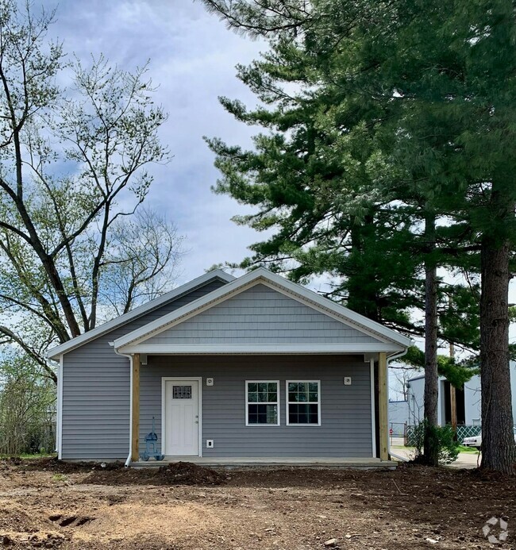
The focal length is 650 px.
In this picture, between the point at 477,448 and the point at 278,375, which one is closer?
the point at 278,375

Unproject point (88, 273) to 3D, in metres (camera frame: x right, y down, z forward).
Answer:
(-6.49, -0.06, 24.94)

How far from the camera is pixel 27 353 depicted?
2417 centimetres

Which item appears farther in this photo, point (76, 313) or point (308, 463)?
point (76, 313)

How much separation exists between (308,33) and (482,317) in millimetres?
6331

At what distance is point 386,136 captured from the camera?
11.5 meters

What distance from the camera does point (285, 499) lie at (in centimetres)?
970

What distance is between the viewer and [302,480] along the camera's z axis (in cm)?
1189

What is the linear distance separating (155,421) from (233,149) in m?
9.59

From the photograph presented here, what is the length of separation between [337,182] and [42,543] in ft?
38.7

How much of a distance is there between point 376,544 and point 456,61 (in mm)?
7211

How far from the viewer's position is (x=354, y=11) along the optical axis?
10.4m

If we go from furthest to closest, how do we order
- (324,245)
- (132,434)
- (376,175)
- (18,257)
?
1. (18,257)
2. (324,245)
3. (132,434)
4. (376,175)

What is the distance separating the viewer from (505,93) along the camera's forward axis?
892 cm

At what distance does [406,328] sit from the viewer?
1908cm

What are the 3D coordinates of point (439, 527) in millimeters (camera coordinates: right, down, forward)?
(2131, 2966, 7656)

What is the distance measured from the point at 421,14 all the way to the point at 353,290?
8161 mm

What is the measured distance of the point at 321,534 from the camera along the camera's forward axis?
731 centimetres

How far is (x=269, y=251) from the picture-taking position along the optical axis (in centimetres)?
1912

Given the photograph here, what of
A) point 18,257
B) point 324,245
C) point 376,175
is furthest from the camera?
point 18,257

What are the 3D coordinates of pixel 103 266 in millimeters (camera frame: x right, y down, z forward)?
(-6005, -340, 25344)

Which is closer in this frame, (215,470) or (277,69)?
(215,470)

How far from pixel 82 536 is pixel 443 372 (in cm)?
1344
